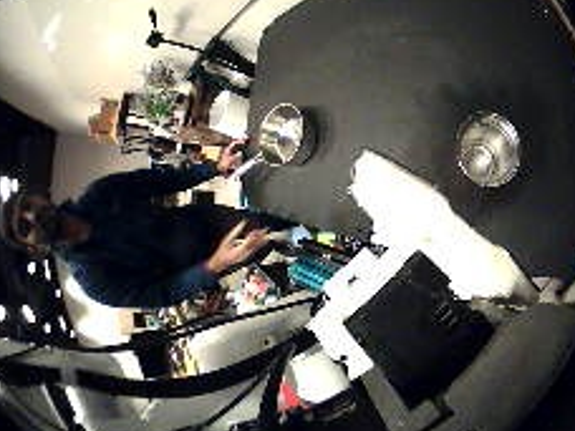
Prompt: Need to know if the surface at (321, 172) is further from the camera than the surface at (253, 187).
Response: no

Prompt: Need to know if the surface at (134, 69) is further from the camera than the surface at (124, 268).
Response: yes

Prompt: Need to know if the surface at (435, 134) is further from the camera than the surface at (245, 248).
Response: no

Prompt: Distance from camera to the surface at (311, 69): does it exceed 700mm?
Response: no

Prompt: What distance is there between the surface at (253, 187) and the surface at (124, 268), in millimeters?
Response: About 533mm apart.

Prompt: need distance the surface at (134, 69) to the surface at (321, 172)
(in millimeters)
Response: ~1823mm

